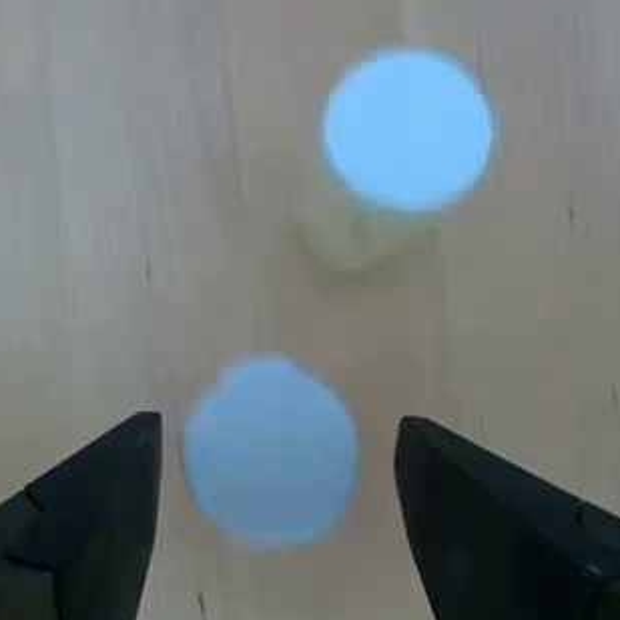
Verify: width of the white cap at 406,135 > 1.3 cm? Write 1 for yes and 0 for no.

1

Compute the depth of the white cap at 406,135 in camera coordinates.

The camera is 99 mm from the white cap at 406,135.

